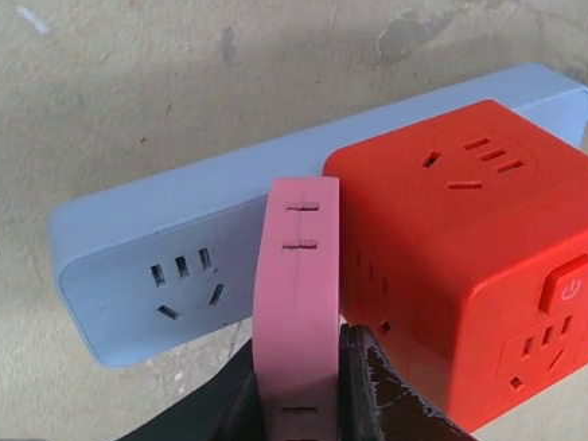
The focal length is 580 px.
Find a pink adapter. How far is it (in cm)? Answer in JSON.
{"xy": [299, 254], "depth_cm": 11.7}
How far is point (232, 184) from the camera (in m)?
0.144
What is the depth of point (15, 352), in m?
0.171
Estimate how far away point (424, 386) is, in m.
0.142
